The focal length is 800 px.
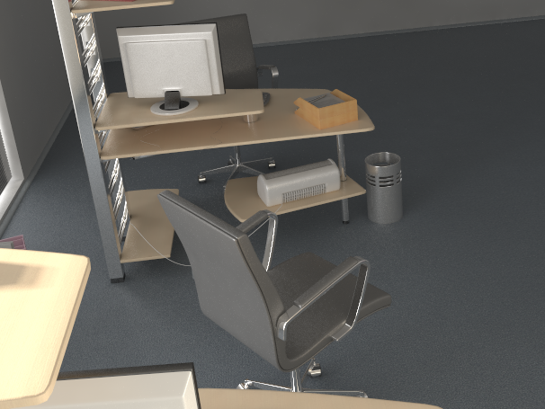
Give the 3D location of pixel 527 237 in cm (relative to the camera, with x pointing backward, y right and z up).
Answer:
(-433, 140, -18)

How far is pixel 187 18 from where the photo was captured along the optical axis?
8.31 metres

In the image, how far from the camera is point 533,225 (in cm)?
445

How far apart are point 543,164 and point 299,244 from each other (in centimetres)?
180

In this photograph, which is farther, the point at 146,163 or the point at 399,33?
the point at 399,33

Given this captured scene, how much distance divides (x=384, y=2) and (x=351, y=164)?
137 inches

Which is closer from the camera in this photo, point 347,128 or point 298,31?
point 347,128

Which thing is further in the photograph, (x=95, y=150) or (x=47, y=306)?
(x=95, y=150)

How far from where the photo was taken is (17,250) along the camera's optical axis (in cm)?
162

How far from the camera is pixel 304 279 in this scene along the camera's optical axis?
10.4 ft

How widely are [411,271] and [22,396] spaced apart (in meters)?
3.14

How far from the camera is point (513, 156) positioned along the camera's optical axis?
17.4ft

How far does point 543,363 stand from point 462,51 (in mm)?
4794

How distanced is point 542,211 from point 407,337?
4.73 ft

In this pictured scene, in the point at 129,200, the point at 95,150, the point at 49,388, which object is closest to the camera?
the point at 49,388

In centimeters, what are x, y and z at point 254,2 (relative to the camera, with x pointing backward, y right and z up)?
(-826, -19, 212)

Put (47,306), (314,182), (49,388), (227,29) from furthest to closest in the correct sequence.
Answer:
(227,29) > (314,182) > (47,306) > (49,388)

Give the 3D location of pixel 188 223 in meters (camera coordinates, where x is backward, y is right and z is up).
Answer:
(-2.73, -0.28, -0.06)

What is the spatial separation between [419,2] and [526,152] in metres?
3.50

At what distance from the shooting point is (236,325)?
9.53 feet

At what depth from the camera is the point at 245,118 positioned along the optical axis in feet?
14.0

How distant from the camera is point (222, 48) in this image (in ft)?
17.1

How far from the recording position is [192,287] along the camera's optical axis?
425cm
